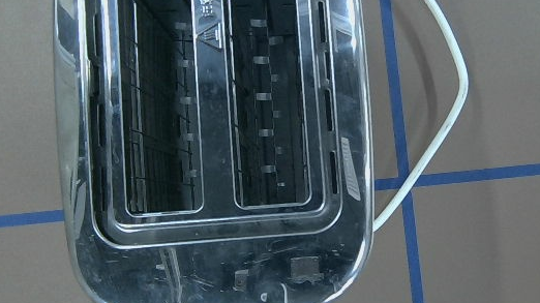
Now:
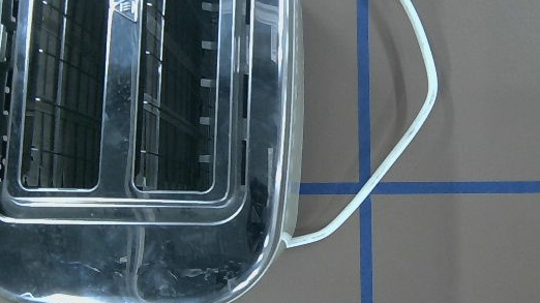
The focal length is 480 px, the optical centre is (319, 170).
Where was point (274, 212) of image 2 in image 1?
[367, 216]
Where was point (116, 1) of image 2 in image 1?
[199, 30]
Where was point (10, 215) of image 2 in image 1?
[119, 242]
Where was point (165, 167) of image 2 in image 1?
[243, 181]
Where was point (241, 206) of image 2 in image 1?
[338, 213]
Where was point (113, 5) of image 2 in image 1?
[196, 34]
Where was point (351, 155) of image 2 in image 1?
[388, 152]
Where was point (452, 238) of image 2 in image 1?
[491, 221]
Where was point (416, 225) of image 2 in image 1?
[456, 213]
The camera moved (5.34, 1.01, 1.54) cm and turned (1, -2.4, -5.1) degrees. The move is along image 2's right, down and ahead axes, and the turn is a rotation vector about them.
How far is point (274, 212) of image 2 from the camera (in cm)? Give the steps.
In image 1: (367, 216)
Lens distortion: small
With the camera's turn undone = (367, 216) rotated by (-1, 2.4, 5.1) degrees = (383, 230)
Shift in x = 383 - 274 = 109 px
Pixels from centre = 383 - 319 = 64 px
Depth = (focal length * move right - pixels from centre * move ahead) / shift = (480 * 5.34 - 64 * 1.54) / 109 = (2563.2 - 98.56) / 109 = 2464.64 / 109 = 22.6 cm
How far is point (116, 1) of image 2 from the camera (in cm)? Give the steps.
In image 1: (199, 30)
Lens distortion: small
With the camera's turn undone = (199, 30) rotated by (-1, 2.4, 5.1) degrees = (233, 31)
Shift in x = 233 - 116 = 117 px
Pixels from centre = 233 - 319 = -86 px
Depth = (focal length * move right - pixels from centre * move ahead) / shift = (480 * 5.34 - (-86) * 1.54) / 117 = (2563.2 - (-132.44)) / 117 = 2695.64 / 117 = 23.0 cm
